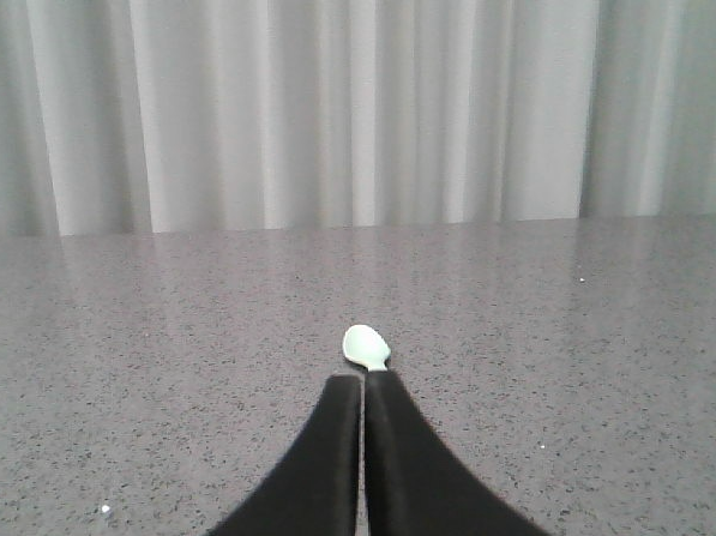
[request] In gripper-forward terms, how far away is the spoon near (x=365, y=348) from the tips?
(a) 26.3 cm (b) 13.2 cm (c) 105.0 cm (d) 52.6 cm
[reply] (a)
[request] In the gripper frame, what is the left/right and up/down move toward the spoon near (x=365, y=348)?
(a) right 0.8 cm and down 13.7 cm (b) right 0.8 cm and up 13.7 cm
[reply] (a)
